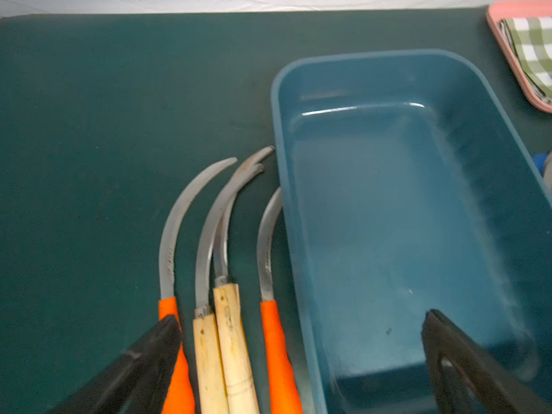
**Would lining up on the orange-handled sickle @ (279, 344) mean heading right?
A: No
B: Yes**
A

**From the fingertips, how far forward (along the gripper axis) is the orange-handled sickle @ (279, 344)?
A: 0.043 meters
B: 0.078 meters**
B

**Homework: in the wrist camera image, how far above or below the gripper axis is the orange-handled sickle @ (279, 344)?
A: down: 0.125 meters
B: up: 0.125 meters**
A

